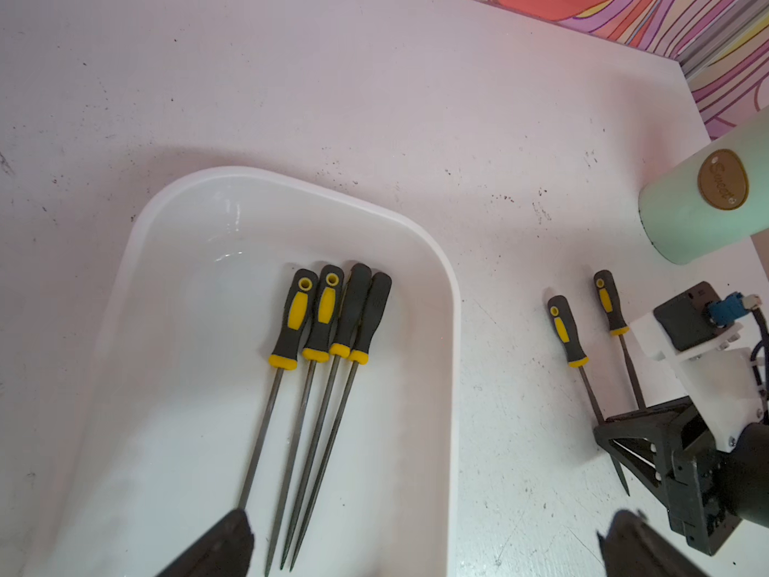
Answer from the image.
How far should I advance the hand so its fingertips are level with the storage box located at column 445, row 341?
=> 13.8 centimetres
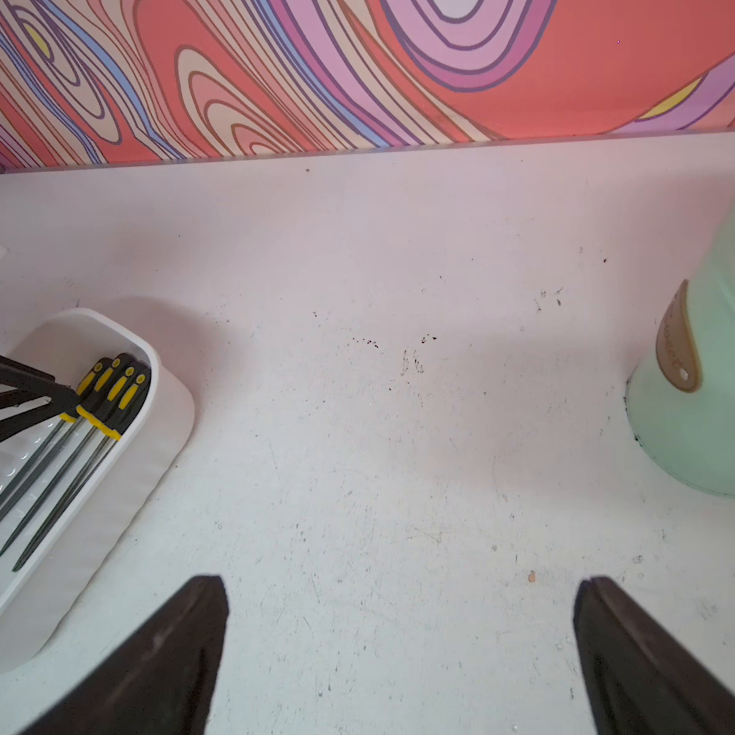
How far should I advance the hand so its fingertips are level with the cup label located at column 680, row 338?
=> 12.8 centimetres
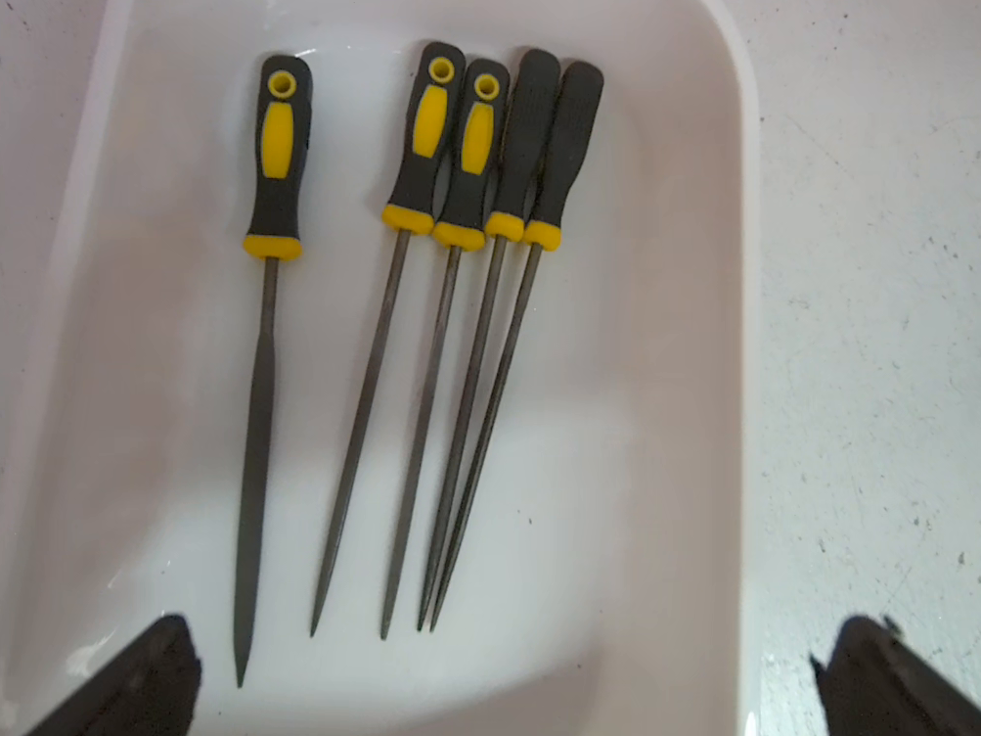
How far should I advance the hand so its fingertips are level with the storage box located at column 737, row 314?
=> 9.0 centimetres
